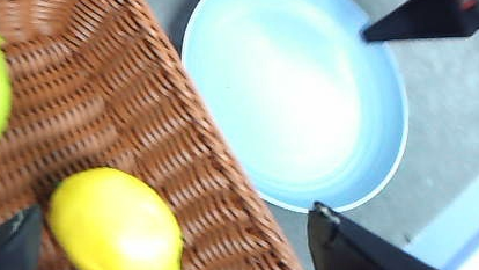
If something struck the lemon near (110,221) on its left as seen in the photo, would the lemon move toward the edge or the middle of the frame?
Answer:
the middle
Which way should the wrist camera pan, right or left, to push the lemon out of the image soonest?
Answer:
right
